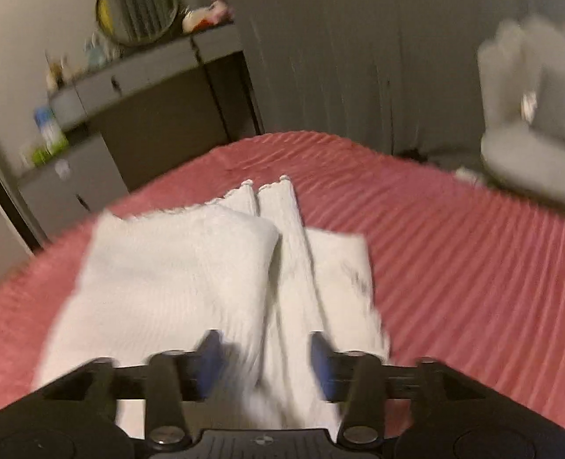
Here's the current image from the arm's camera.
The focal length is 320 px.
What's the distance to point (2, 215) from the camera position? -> 39.9 in
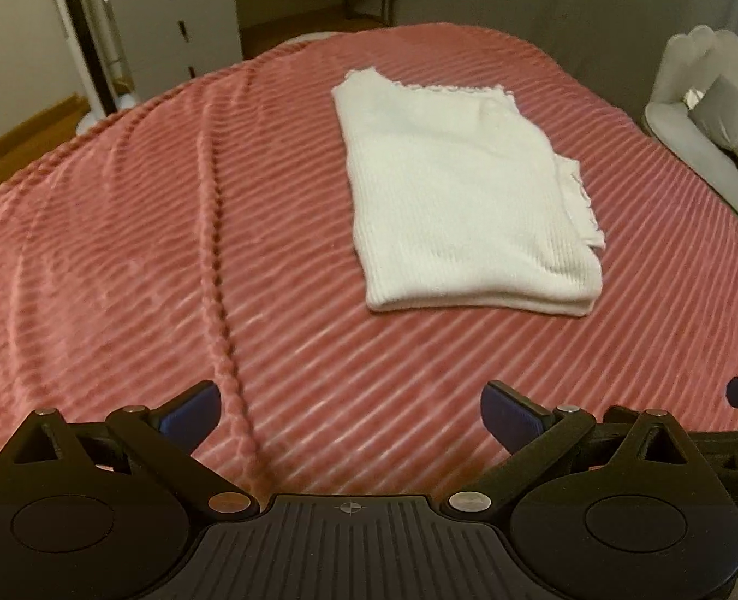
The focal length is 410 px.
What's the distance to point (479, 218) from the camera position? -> 11.5 in
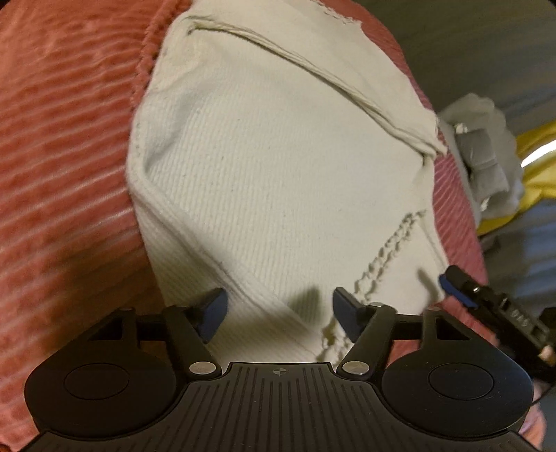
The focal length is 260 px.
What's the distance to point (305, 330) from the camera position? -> 6.3 in
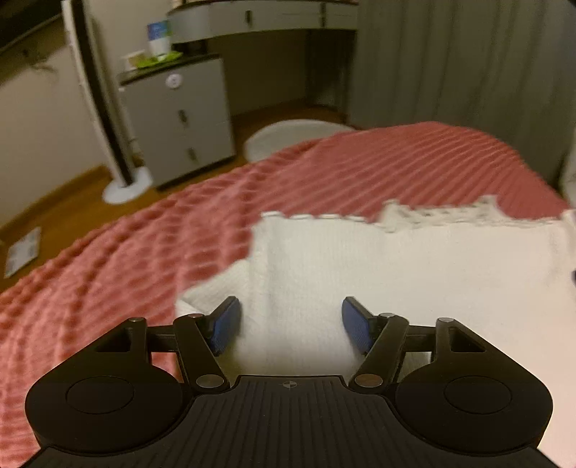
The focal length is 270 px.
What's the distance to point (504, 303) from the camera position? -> 6.2 in
